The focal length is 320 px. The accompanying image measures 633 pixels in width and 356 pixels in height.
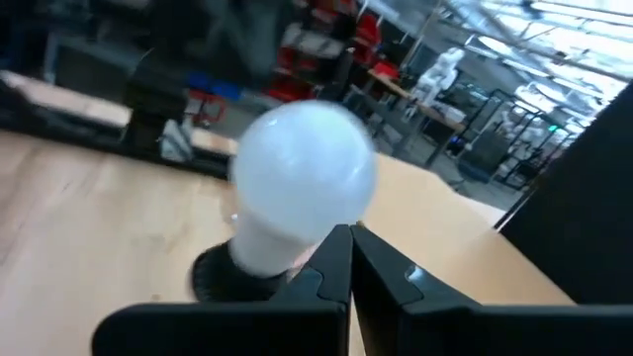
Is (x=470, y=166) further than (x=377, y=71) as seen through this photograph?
Yes

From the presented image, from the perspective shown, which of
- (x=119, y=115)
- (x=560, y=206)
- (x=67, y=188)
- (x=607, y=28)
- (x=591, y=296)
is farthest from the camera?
(x=607, y=28)

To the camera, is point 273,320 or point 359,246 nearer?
point 273,320

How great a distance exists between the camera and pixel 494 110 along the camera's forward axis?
4839mm

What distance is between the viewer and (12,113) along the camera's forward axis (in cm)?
44.4

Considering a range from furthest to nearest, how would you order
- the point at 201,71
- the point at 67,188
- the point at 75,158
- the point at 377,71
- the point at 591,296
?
1. the point at 377,71
2. the point at 591,296
3. the point at 75,158
4. the point at 67,188
5. the point at 201,71

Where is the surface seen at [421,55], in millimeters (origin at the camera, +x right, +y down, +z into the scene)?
(1480, -1763, 4566)

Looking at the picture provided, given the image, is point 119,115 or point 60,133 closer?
point 60,133

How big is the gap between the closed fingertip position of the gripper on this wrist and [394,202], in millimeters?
816

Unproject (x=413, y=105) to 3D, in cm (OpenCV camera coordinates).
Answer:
(96.5, -74.4, 323.2)

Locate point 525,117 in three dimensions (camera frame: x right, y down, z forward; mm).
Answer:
(3086, -920, 4729)

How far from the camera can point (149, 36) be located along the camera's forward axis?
16.2cm

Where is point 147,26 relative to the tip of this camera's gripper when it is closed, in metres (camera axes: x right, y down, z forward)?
(-0.097, -0.096, 0.051)

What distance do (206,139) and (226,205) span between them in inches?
8.53

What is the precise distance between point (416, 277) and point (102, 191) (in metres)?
0.495

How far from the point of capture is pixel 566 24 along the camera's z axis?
14.367ft

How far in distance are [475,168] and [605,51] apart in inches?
90.79

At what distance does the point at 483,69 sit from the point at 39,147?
5684mm

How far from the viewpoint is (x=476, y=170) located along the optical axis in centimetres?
431.7

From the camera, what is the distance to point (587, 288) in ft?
3.048

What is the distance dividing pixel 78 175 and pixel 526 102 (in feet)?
18.860

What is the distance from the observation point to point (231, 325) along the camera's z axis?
0.114 ft

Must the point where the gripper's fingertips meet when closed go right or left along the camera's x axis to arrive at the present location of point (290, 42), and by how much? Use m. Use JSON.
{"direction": "left", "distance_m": 0.029}

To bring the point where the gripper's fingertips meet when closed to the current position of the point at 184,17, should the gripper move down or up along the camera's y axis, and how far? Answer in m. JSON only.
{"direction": "up", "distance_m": 0.097}

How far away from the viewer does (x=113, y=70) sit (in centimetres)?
229.9

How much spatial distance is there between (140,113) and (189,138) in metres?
0.112

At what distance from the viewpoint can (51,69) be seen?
208.2 centimetres
